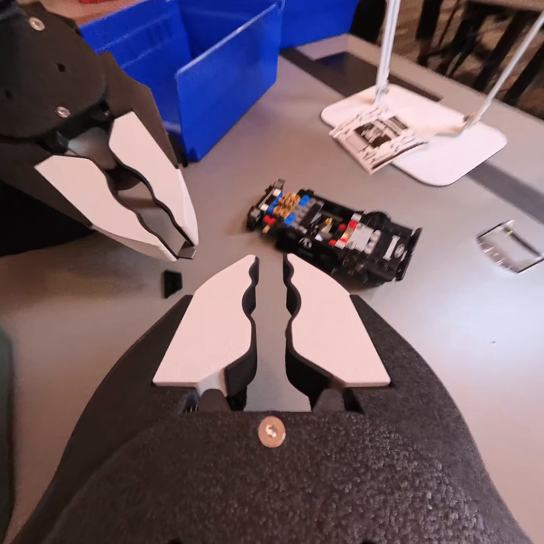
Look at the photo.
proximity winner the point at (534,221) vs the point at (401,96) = point at (534,221)
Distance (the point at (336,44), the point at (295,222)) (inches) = 21.8
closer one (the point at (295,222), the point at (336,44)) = point at (295,222)
